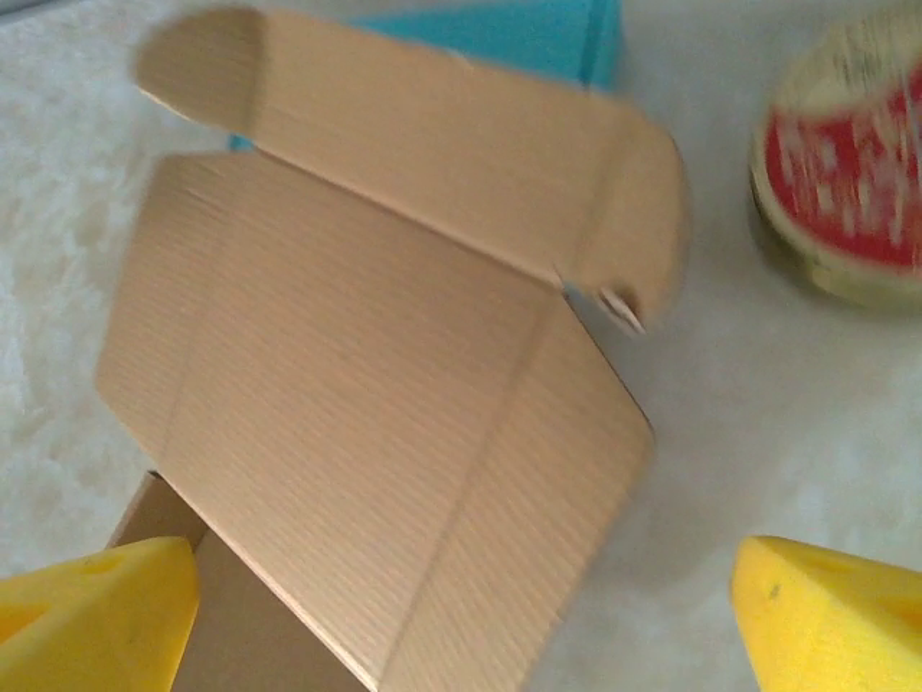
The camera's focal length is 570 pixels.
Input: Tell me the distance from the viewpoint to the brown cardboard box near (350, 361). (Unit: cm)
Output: About 19.5 cm from the camera.
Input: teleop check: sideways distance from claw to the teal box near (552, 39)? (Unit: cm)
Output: About 3.9 cm right, I think.
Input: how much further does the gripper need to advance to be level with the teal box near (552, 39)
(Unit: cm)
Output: I'd say 20.1 cm.
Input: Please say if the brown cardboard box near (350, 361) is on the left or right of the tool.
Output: Left, I think.
